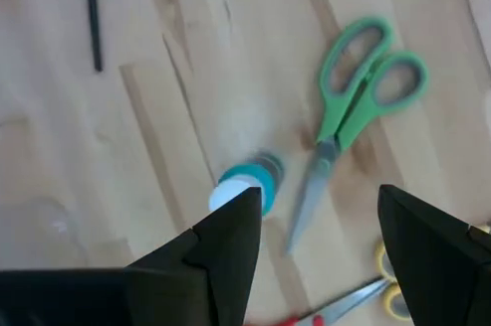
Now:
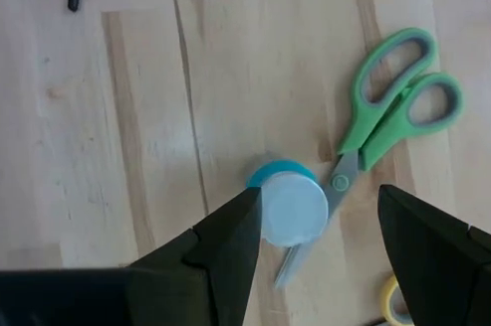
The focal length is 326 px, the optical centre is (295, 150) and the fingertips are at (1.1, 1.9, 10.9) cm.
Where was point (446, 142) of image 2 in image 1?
[421, 111]
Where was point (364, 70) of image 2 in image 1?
[326, 65]
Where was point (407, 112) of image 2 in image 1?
[373, 95]
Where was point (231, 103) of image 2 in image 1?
[224, 117]
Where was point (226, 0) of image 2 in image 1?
[203, 33]
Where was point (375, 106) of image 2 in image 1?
[342, 96]
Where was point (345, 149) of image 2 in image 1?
[321, 137]
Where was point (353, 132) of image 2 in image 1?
[325, 122]
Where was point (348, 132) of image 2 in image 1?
[321, 123]
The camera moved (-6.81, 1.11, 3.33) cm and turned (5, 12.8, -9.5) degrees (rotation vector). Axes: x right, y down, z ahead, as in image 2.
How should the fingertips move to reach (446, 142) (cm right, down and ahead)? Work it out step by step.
Match in image 1: (421, 111)
Lens distortion: small
Corrected for the turn = (421, 111) rotated by (-5, -12.8, 9.5) degrees = (345, 155)
Parallax in x = 345 - 446 = -101 px
Pixels from centre = 345 - 295 = 50 px
Depth = (focal length * move right - pixels from centre * move ahead) / parallax = (326 * (-6.81) - 50 * 3.33) / (-101) = (-2220.06 - 166.5) / (-101) = -2386.56 / (-101) = 23.6 cm
Right of the camera = (x - centre x) * depth / focal length = (446 - 295) * 23.6 / 326 = 10.9 cm
Down from the camera = (y - centre y) * depth / focal length = (142 - 150) * 23.6 / 326 = -0.6 cm
Offset = (right, down, depth) - fingertips = (10.9, -0.6, 23.6) - (1.1, 1.9, 10.9) = (9.8, -2.5, 12.7) cm
Is that point where the fingertips would close? no
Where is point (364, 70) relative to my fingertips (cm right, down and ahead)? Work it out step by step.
Match in image 1: (326, 65)
Lens distortion: small
Corrected for the turn = (326, 65) rotated by (-5, -12.8, 9.5) degrees = (264, 95)
Parallax in x = 264 - 364 = -100 px
Pixels from centre = 264 - 295 = -31 px
Depth = (focal length * move right - pixels from centre * move ahead) / parallax = (326 * (-6.81) - (-31) * 3.33) / (-100) = (-2220.06 - (-103.23)) / (-100) = -2116.83 / (-100) = 21.2 cm
Right of the camera = (x - centre x) * depth / focal length = (364 - 295) * 21.2 / 326 = 4.5 cm
Down from the camera = (y - centre y) * depth / focal length = (70 - 150) * 21.2 / 326 = -5.2 cm
Offset = (right, down, depth) - fingertips = (4.5, -5.2, 21.2) - (1.1, 1.9, 10.9) = (3.4, -7.1, 10.3) cm
Is that point where the fingertips would close? no
